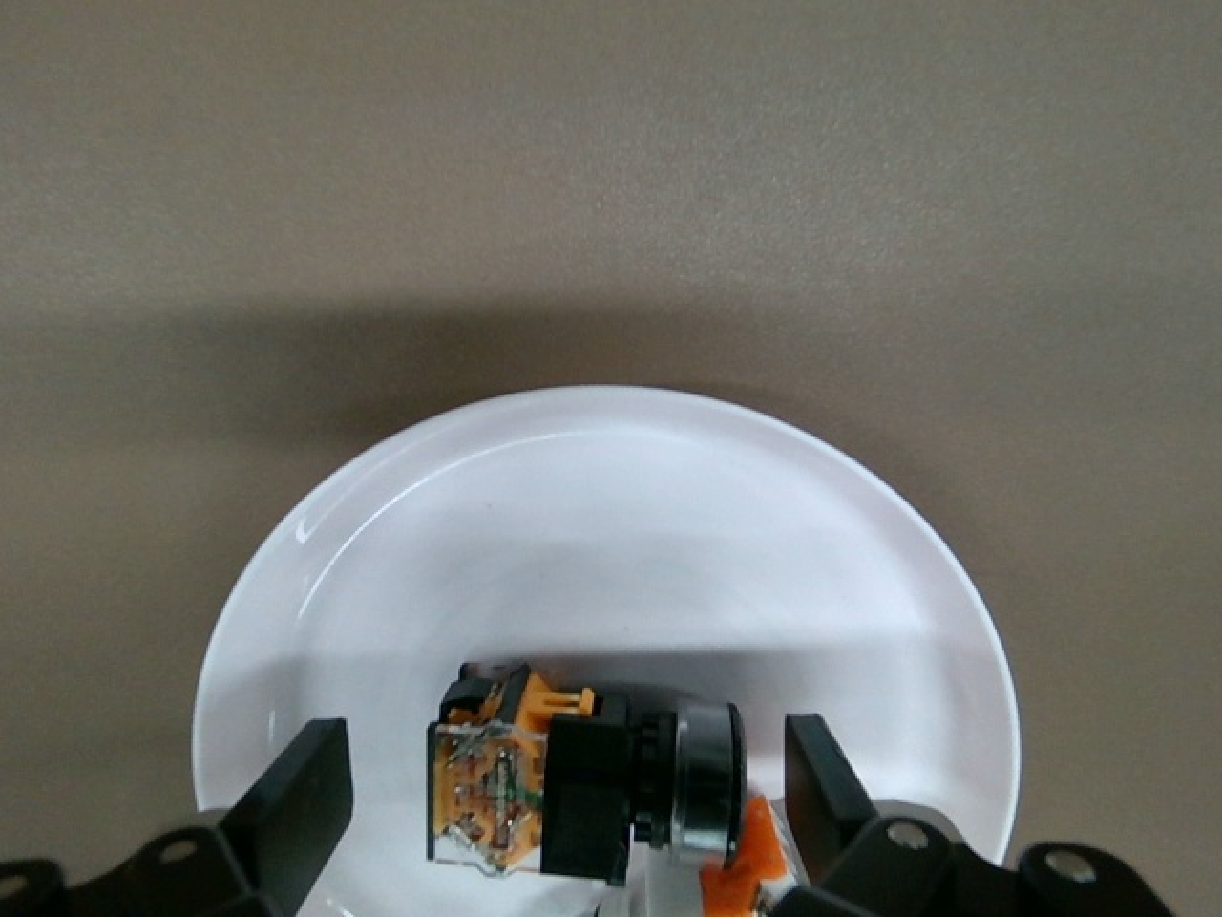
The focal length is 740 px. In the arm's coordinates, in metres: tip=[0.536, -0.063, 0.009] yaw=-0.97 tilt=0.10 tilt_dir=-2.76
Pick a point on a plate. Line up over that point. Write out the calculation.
Plate: pixel (655, 539)
Spot straight below the gripper: (566, 730)
Gap right in the picture ≈ 0.020 m
Gap up in the picture ≈ 0.042 m
Picture right, in the arm's axes = (cos(yaw), sin(yaw)) = (cos(-0.97), sin(-0.97)) = (0.565, -0.825)
Picture up, in the arm's axes = (-sin(yaw), cos(yaw)) = (0.825, 0.565)
Move = gap right · picture right + gap up · picture up = 0.020 · (0.565, -0.825) + 0.042 · (0.825, 0.565) = (0.046, 0.007) m
Target = tip + move = (0.536, -0.063) + (0.046, 0.007) = (0.582, -0.056) m
Distance to move = √(0.046² + 0.007²) = 0.047 m
Lined up before moving (within 0.02 m)? 0.047 ≥ 0.02, so no
